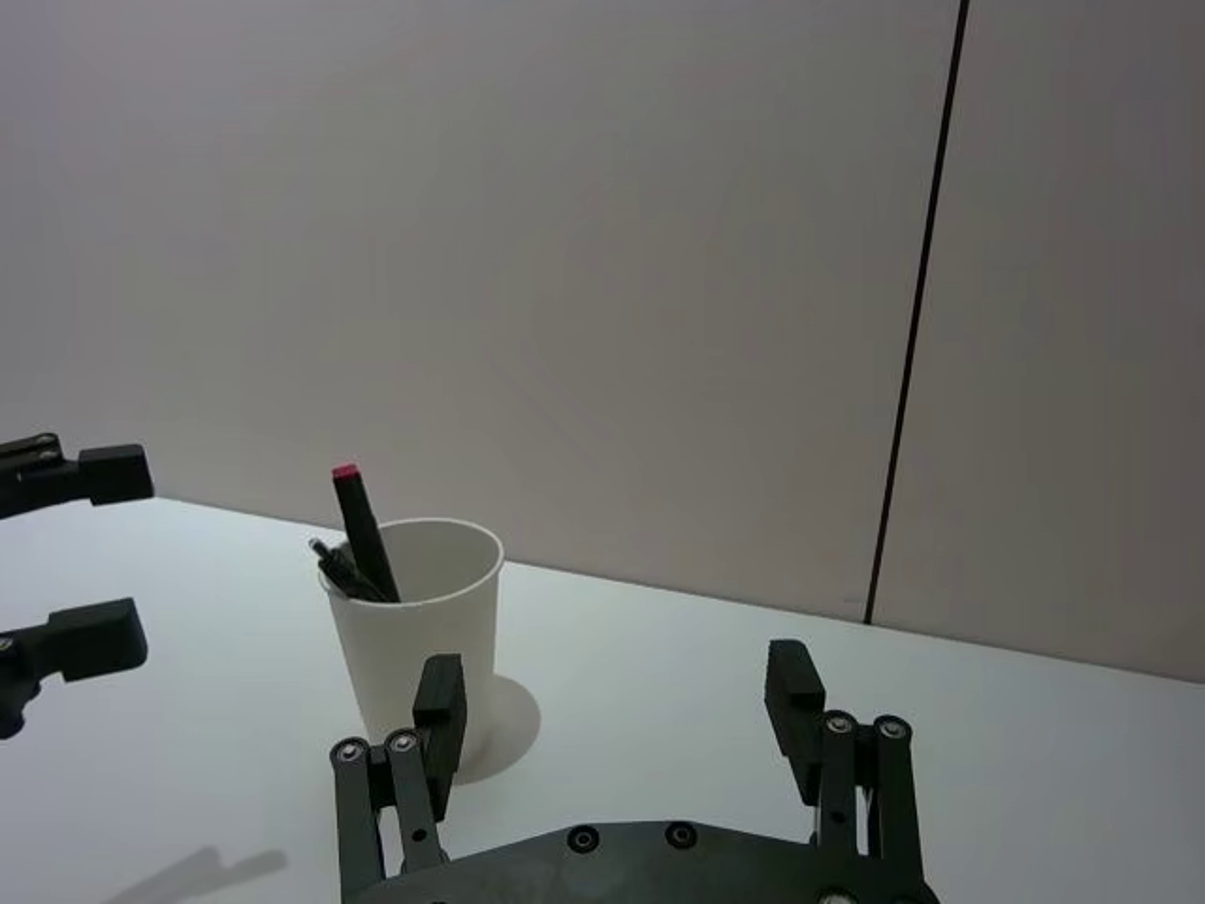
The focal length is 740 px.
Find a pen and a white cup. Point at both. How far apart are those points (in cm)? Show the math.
Pen: pixel (366, 545), depth ≈ 37.1 cm
White cup: pixel (445, 560), depth ≈ 40.2 cm
Gap in the image plane ≈ 3.5 cm
Depth gap = 40.2 - 37.1 = 3.1 cm
Straight-line distance = sqrt(gap in the image plane^2 + depth gap^2) = sqrt(3.5^2 + 3.1^2) = 4.7 cm
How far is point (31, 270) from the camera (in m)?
0.64
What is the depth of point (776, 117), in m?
0.42
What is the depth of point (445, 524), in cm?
39.9
